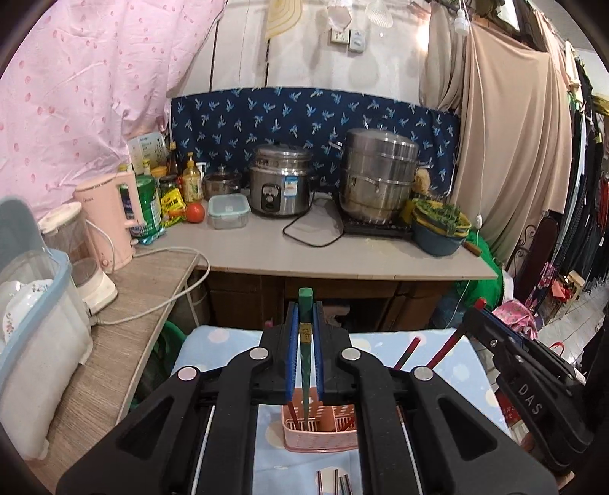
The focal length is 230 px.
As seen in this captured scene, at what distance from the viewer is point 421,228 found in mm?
751

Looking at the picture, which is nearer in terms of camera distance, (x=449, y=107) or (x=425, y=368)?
(x=425, y=368)

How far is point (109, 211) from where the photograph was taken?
43.0 cm

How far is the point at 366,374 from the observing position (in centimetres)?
6.5

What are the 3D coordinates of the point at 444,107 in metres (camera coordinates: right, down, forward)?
(0.710, -0.710, 0.884)

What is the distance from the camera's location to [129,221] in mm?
503

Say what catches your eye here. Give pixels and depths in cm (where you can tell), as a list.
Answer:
- pink kettle [110, 213]: 43.5 cm
- green chopstick [305, 361]
- pink utensil basket [324, 437]: 20.7 cm
- kitchen counter [342, 255]: 70.8 cm
- blue dotted cloth [225, 342]: 44.3 cm
- rice cooker [279, 187]: 80.3 cm

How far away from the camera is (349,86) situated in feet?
3.095

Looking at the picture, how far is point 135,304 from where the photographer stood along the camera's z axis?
1.321 ft

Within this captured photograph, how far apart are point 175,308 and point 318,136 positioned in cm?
90.4

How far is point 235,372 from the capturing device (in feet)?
0.224

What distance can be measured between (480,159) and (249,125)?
111.0cm

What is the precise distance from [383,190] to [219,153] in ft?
2.595

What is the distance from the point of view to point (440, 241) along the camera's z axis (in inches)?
27.93

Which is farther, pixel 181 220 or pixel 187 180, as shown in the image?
pixel 187 180

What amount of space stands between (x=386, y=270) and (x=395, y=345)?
0.254m

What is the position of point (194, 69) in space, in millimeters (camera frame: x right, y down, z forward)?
(-566, -906, 835)

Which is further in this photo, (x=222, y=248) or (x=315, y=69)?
(x=315, y=69)
